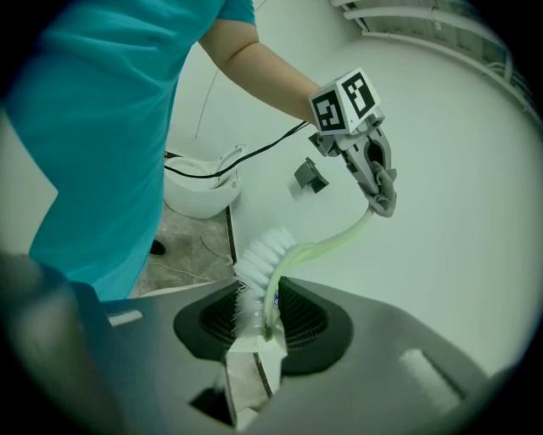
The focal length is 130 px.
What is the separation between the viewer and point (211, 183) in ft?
3.15

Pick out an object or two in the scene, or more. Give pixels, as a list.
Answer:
- brush (259, 256)

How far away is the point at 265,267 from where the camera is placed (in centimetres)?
10.0

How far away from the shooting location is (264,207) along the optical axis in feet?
3.43

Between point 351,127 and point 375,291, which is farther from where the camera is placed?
point 375,291

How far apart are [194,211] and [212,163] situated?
1.536 feet

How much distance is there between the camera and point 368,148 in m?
0.17

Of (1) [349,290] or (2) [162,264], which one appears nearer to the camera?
(1) [349,290]

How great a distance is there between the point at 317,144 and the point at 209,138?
1522 millimetres

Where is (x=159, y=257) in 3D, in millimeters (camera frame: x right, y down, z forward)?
(-907, 342, 835)

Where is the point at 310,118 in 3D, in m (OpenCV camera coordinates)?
(0.074, -0.179, 0.197)

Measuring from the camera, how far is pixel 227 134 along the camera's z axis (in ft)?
4.30

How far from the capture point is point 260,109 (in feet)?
3.82

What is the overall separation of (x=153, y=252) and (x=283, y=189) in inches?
45.30

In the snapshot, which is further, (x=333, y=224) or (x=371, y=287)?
(x=333, y=224)

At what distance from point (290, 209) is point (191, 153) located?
141.0 cm

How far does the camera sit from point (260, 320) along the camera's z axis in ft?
0.28

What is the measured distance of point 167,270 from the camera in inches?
32.62
